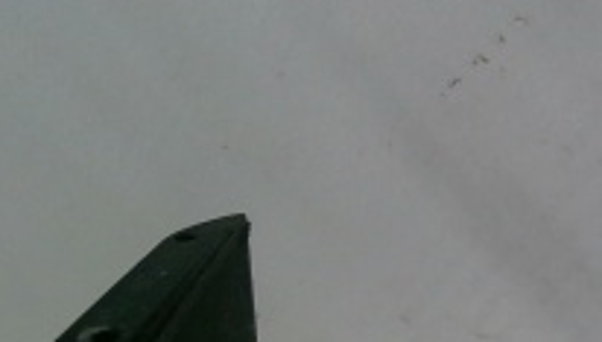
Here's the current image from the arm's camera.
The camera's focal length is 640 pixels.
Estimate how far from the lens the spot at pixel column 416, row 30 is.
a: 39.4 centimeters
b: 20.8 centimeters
b
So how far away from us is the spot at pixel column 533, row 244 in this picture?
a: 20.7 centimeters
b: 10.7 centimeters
a
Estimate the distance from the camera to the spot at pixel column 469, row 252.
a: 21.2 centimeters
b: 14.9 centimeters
a
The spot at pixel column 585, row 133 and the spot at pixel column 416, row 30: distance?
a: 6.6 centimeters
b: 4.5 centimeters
a
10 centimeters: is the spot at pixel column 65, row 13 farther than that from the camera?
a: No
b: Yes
b
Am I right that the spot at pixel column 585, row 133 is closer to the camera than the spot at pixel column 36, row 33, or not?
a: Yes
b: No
a
